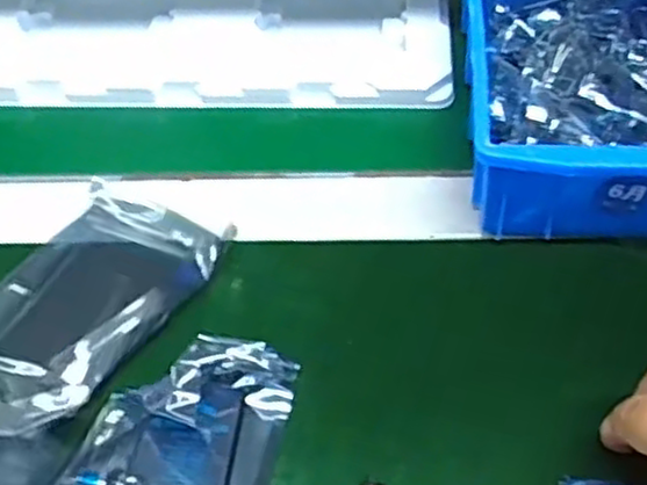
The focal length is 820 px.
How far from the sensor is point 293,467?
1.075ft

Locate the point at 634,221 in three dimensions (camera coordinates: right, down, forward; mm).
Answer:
(145, -10, 371)

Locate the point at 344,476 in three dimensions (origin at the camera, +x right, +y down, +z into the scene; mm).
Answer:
(9, 91, 324)

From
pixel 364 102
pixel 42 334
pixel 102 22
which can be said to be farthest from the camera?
pixel 102 22

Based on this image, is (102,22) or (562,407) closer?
(562,407)

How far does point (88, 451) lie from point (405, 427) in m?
0.123

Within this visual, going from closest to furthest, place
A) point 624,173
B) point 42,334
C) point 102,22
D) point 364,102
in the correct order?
1. point 624,173
2. point 42,334
3. point 364,102
4. point 102,22

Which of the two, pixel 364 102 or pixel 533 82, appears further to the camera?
pixel 364 102

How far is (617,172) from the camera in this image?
0.336 m

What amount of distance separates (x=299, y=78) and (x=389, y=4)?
86 mm

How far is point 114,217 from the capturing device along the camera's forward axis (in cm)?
41.1

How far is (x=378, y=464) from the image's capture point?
0.326 metres

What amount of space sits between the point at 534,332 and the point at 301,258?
0.376 ft

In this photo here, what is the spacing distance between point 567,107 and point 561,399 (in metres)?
0.139

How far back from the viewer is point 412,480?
32.0 cm

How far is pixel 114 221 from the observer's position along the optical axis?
1.346 ft

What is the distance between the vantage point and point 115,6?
0.525 metres

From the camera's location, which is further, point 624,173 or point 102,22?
point 102,22

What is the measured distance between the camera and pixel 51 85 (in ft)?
1.560

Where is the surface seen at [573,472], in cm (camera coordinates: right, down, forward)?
(9.7, 9.0, 31.3)

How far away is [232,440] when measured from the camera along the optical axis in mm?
333

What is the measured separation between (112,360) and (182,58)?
0.200 meters

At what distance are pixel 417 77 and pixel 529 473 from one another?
23.1 cm
